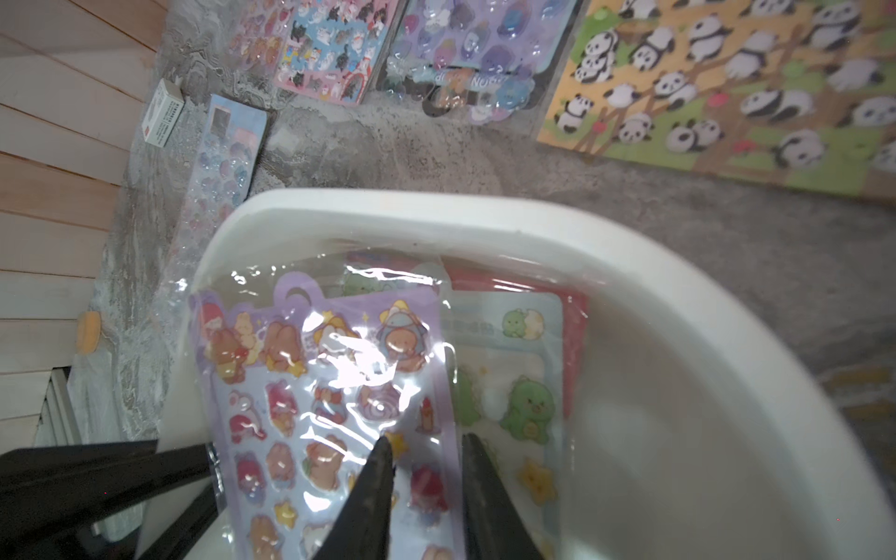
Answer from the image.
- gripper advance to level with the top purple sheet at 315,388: 0.5 inches
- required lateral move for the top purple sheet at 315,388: left
